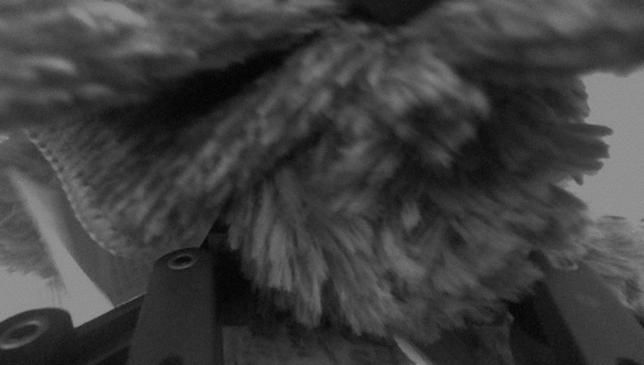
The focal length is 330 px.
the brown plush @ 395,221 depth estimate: 64mm
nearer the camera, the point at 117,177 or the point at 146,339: The point at 146,339
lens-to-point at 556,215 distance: 68mm
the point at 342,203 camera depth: 62mm
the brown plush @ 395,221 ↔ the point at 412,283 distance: 13mm
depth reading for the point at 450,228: 64mm
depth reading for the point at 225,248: 76mm
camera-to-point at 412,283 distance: 64mm
